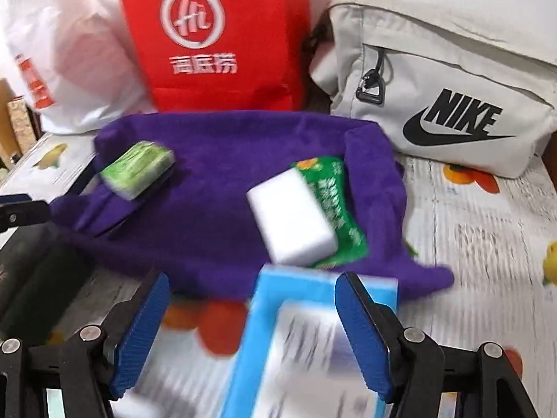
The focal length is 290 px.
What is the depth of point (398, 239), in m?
0.226
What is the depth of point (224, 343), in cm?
20.5
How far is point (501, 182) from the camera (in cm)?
27.5
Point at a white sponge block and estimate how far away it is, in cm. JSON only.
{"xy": [297, 233], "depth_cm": 22.0}
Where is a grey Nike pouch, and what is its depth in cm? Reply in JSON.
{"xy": [459, 88], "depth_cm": 23.7}
